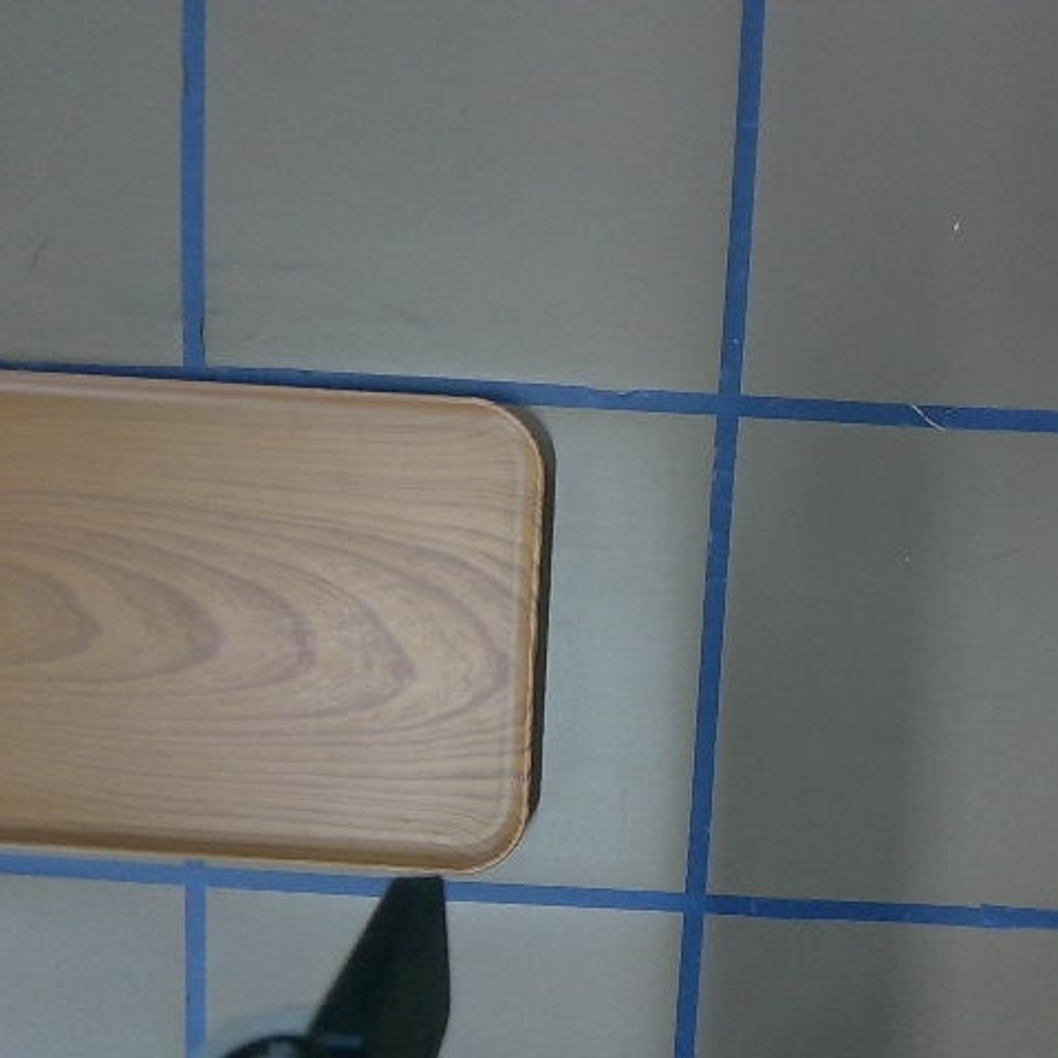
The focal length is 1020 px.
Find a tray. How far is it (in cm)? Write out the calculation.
Location: (225, 618)
Edges: (233, 859), (260, 388)
Size in pixels = √((260 - 233)² + (859 - 388)²) = 472 px
True size ≈ 22.8 cm
Distance = focal length × true size / size in pixels = 1020 × 22.8 / 472 = 49.3 cm
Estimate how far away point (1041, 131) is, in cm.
45.5
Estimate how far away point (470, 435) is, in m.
0.472
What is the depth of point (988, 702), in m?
0.488
